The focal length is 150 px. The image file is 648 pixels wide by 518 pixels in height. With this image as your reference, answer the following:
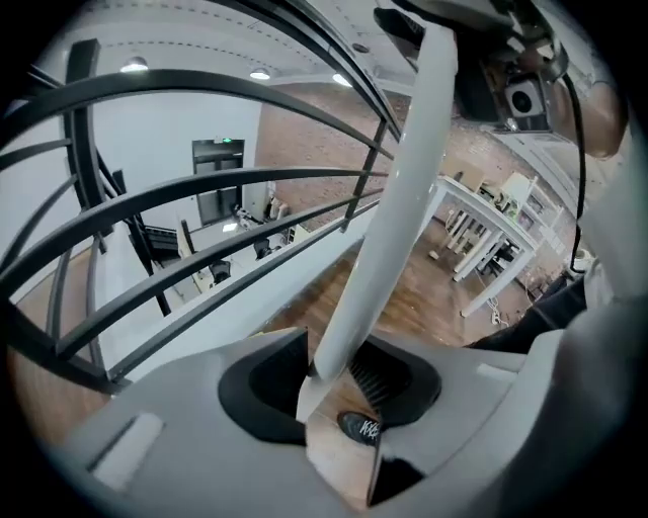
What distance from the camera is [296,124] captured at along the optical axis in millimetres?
4011

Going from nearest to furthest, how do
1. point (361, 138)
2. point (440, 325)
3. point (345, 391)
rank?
point (345, 391) → point (361, 138) → point (440, 325)

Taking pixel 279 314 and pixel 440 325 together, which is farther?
pixel 440 325

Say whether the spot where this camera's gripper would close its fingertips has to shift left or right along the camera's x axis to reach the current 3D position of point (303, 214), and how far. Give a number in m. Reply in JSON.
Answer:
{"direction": "left", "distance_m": 0.092}

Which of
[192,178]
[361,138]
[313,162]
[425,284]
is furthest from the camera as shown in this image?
[313,162]

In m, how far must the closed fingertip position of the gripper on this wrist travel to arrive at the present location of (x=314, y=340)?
0.62

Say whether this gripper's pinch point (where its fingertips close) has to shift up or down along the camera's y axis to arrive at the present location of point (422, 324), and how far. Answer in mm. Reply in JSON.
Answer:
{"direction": "down", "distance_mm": 388}

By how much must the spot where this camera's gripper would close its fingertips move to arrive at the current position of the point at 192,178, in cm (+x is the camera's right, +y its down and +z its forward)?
(-24.6, -19.8, 9.9)

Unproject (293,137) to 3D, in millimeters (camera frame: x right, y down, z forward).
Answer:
(-1038, -4029, 4270)

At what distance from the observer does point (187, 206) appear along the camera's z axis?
167.46 inches

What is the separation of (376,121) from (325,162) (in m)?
1.80

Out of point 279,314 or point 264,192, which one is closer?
point 279,314

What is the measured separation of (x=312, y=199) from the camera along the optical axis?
500.3 centimetres

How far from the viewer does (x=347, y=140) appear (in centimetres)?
351.2

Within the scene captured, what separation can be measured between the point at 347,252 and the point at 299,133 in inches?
197.08

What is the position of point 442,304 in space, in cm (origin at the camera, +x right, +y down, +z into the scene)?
(98.1, 38.2, 105.7)

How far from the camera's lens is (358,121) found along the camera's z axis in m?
3.19

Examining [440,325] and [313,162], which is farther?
[313,162]

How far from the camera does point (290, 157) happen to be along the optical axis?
466.6cm

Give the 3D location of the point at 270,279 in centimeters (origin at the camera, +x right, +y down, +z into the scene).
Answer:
(-25.3, 10.3, 69.7)

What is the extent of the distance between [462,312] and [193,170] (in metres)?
7.21

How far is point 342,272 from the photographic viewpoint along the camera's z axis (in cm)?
103.8

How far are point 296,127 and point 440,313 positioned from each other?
5881mm

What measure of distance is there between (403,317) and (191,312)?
106.3cm

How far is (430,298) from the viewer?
1.07 m

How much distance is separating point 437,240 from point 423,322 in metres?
1.94

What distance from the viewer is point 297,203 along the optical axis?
5.42 m
